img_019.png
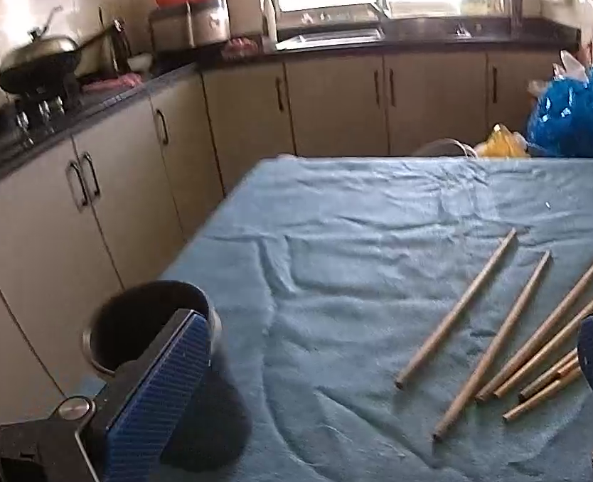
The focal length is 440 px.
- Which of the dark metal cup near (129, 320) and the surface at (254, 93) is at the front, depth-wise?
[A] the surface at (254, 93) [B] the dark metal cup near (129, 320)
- [B]
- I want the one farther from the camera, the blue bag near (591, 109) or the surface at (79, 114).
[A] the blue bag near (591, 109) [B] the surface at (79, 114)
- [B]
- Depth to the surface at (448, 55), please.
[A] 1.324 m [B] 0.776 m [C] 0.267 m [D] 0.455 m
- [A]
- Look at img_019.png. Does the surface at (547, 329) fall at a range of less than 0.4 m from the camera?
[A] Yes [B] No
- [A]
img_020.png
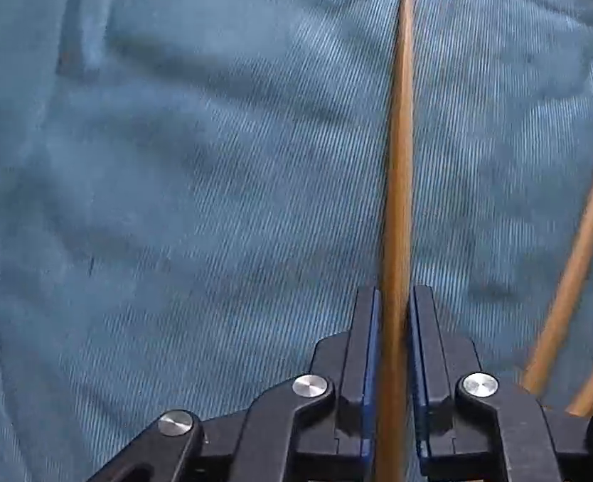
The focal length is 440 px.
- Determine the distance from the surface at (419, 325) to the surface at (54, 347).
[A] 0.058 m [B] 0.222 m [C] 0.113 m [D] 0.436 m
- [C]
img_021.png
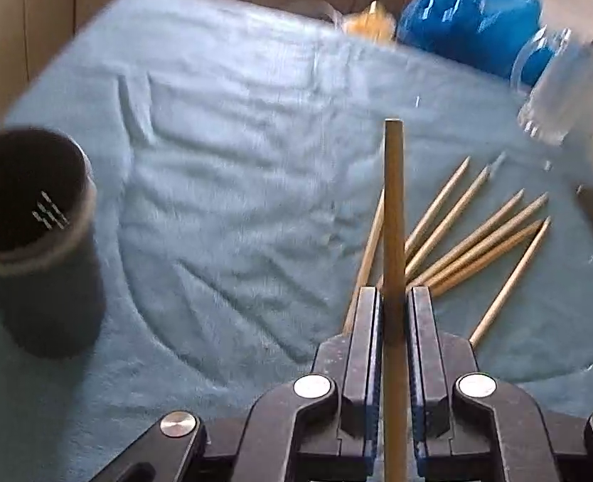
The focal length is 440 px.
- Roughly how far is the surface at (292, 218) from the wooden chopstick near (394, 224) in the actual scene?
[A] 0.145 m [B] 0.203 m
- [B]
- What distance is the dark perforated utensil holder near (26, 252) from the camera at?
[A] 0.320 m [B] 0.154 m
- [B]
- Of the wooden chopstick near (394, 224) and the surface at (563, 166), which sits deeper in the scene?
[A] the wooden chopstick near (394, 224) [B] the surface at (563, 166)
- [B]
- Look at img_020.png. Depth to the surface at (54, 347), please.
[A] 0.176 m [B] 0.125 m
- [B]
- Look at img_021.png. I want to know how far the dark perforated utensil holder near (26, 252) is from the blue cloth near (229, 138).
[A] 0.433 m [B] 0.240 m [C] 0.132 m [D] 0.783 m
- [B]
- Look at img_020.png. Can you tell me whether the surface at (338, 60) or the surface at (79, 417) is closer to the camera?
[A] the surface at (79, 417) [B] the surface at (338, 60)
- [A]
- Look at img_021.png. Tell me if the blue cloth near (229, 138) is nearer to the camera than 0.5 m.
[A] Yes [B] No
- [A]
